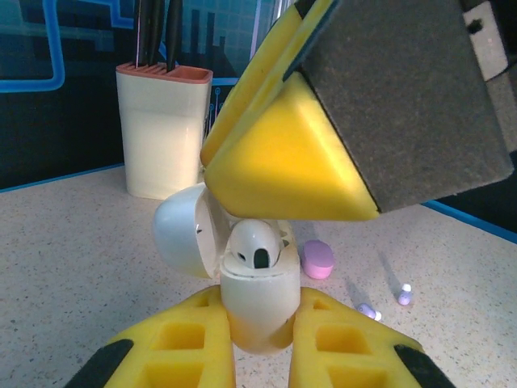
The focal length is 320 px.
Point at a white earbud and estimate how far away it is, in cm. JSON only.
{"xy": [255, 242], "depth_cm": 7.6}
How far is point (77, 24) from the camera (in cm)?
50.8
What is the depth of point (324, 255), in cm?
42.0
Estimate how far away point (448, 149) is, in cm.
6.3
